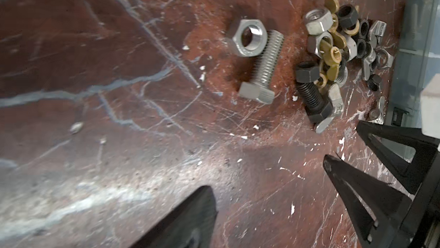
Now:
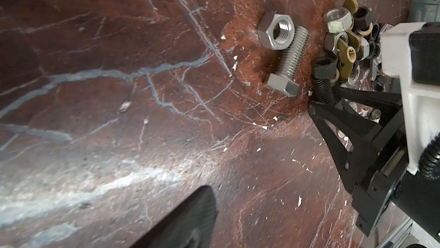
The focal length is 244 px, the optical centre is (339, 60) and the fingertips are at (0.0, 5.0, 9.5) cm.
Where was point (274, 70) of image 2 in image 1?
[248, 78]
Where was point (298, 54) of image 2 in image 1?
[273, 59]
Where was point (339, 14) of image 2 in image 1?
[319, 14]
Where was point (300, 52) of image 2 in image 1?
[275, 58]
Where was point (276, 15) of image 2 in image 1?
[244, 20]
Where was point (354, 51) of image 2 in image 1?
[339, 50]
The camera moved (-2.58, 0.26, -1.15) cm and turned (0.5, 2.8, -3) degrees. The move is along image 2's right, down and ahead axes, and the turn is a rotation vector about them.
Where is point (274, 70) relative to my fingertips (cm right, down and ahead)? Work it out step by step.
In image 1: (248, 78)
Lens distortion: small
Without the rotation = (248, 78) rotated by (-0.5, -2.8, 3) degrees = (233, 75)
Shift in x = 233 - 274 = -41 px
Pixels from centre = 233 - 339 = -106 px
Depth = (focal length · move right - pixels from centre · move ahead) / shift = (244 · (-2.58) - (-106) · (-1.15)) / (-41) = (-629.52 - 121.9) / (-41) = -751.42 / (-41) = 18.3 cm
Right of the camera = (x - centre x) · depth / focal length = (274 - 339) · 18.3 / 244 = -4.9 cm
Down from the camera = (y - centre y) · depth / focal length = (70 - 60) · 18.3 / 244 = 0.8 cm
From the fingertips = (right, down, depth) - fingertips = (-4.9, 0.8, 18.3) - (0.0, 5.0, 9.5) = (-4.9, -4.2, 8.8) cm
Between the fingers? no
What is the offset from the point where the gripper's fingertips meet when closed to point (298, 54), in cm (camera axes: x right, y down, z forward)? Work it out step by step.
In image 1: (273, 59)
Lens distortion: small
Without the rotation = (273, 59) rotated by (-0.5, -2.8, 3) degrees = (260, 57)
Shift in x = 260 - 298 = -38 px
Pixels from centre = 260 - 339 = -79 px
Depth = (focal length · move right - pixels from centre · move ahead) / shift = (244 · (-2.58) - (-79) · (-1.15)) / (-38) = (-629.52 - 90.85) / (-38) = -720.37 / (-38) = 19.0 cm
Right of the camera = (x - centre x) · depth / focal length = (298 - 339) · 19.0 / 244 = -3.2 cm
Down from the camera = (y - centre y) · depth / focal length = (54 - 60) · 19.0 / 244 = -0.5 cm
From the fingertips = (right, down, depth) - fingertips = (-3.2, -0.5, 19.0) - (0.0, 5.0, 9.5) = (-3.2, -5.5, 9.5) cm
Between the fingers? no
